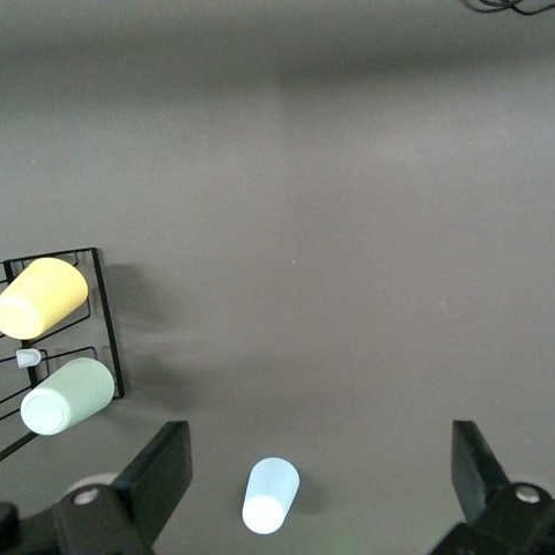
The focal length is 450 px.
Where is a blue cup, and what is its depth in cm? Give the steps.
Pixel: (272, 496)
Edges: (256, 533), (281, 458)
Span in pixels = sqrt((281 - 256)^2 + (533 - 458)^2) = 79 px
Actual span: about 10.7 cm
Depth = focal length * actual span / span in pixels = 450 * 10.7 / 79 = 60.9 cm
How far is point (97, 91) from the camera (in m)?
0.603
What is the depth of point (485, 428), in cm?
66.1
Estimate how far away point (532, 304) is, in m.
0.631
